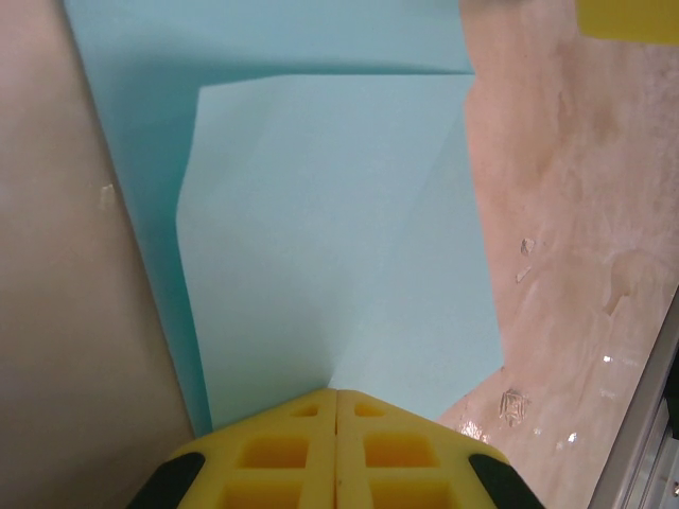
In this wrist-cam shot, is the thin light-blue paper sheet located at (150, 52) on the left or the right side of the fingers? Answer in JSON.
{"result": "left"}
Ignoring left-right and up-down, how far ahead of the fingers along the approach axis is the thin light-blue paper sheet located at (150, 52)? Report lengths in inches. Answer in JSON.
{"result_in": 0.2}
